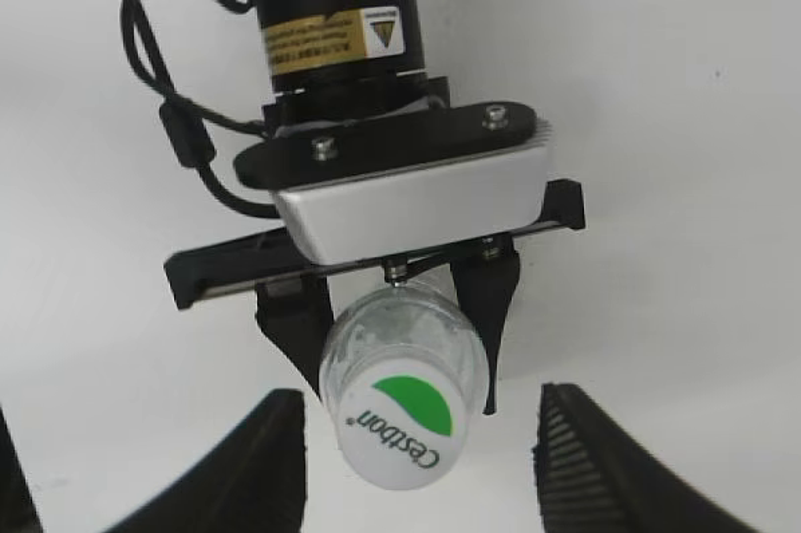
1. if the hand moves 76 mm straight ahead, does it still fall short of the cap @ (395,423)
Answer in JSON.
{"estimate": false}
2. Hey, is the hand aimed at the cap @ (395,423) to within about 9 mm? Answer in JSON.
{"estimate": false}
